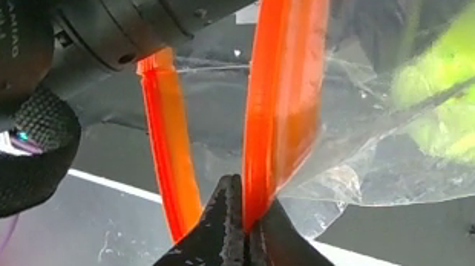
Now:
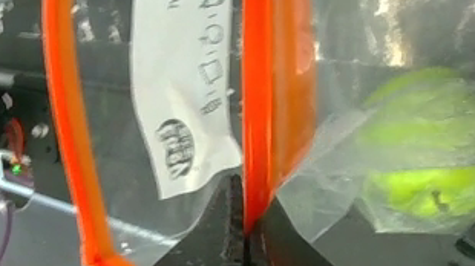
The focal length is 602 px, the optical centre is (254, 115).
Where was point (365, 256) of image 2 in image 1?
[383, 221]
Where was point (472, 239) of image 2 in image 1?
out of view
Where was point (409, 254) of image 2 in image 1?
[429, 219]
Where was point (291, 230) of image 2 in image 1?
on the gripper
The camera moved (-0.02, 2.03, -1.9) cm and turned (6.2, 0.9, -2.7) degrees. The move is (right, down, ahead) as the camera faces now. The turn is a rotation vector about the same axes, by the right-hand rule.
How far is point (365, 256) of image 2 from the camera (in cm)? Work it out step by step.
Match in image 1: (383, 221)
Lens distortion: small
Corrected for the turn = (383, 221) rotated by (-6.2, -0.9, 2.7) degrees = (370, 295)
Parallax in y = 295 - 256 = 39 px
Pixels from centre = 295 - 115 = 180 px
Depth = (focal length * move down - pixels from centre * move ahead) / parallax = (602 * 2.03 - 180 * (-1.9)) / 39 = (1222.06 - (-342)) / 39 = 1564.06 / 39 = 40.1 cm
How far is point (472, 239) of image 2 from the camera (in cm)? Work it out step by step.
Match in image 1: out of view, so can't triangulate
Depth by eye ~ 35.7 cm
